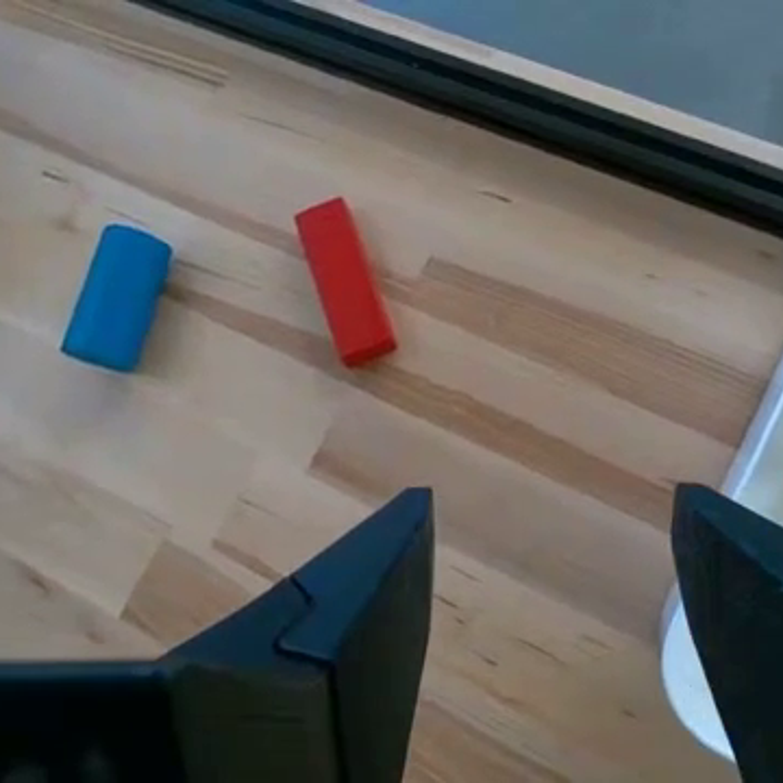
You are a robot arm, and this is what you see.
Operator: In the camera image, which way should you not move to go from the blue cylinder at [118, 294] toward the red bar, left or right?
(A) right
(B) left
Robot: (B)
Operator: If someone said the blue cylinder at [118, 294] is to the right of the red bar in this photo, would they be right?
(A) no
(B) yes
Robot: (A)
